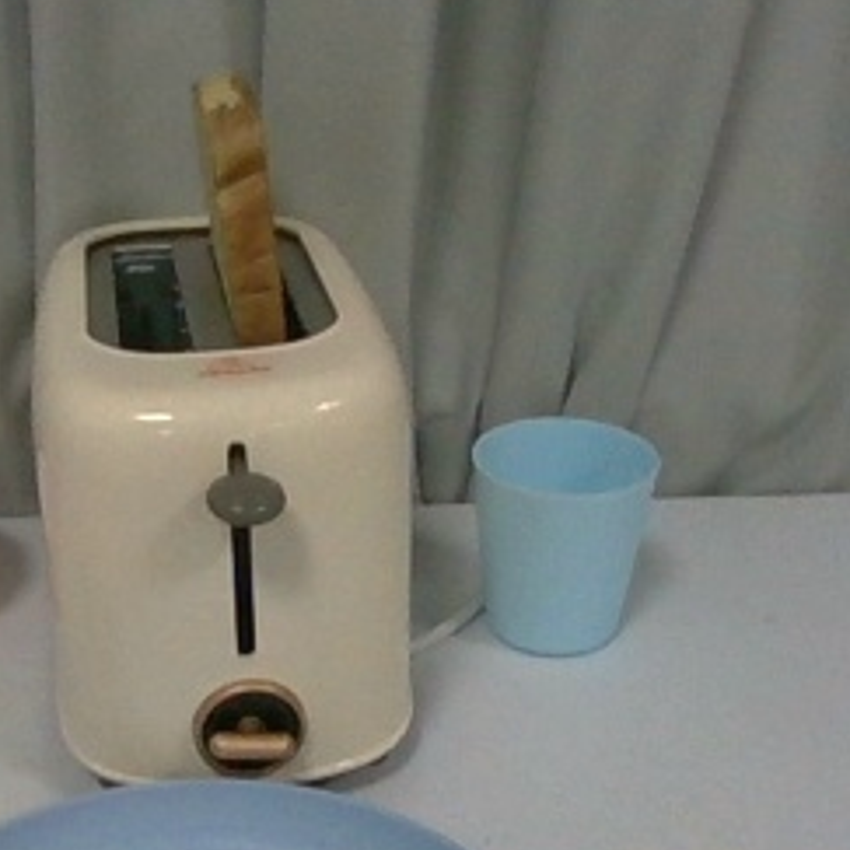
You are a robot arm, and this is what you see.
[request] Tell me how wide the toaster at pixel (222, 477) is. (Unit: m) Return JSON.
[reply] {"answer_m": 0.127}
